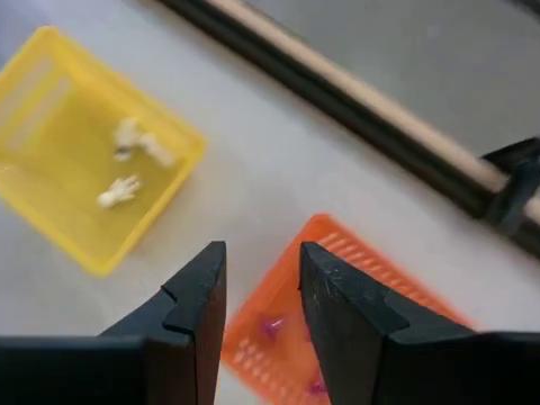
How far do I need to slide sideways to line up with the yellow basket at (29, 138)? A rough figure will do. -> left 179 millimetres
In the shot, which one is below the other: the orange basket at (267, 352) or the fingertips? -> the orange basket at (267, 352)
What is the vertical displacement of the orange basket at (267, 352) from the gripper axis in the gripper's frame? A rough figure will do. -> down 143 millimetres
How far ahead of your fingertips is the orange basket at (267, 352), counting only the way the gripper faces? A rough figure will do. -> roughly 116 millimetres
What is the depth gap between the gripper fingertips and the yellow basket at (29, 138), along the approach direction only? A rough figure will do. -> roughly 198 millimetres
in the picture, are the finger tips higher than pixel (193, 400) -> yes
